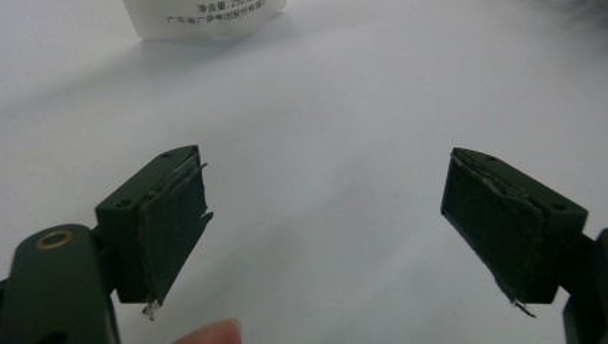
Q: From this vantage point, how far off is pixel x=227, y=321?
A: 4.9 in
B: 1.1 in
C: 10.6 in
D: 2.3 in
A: A: 4.9 in
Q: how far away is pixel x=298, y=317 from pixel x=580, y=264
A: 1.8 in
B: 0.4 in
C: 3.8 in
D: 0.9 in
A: C: 3.8 in
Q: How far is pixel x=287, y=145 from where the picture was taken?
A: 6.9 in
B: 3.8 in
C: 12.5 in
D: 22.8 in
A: A: 6.9 in
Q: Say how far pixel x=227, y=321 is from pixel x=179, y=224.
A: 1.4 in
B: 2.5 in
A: B: 2.5 in
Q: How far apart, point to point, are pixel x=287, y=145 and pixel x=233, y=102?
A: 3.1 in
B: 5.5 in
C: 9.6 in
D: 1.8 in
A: D: 1.8 in
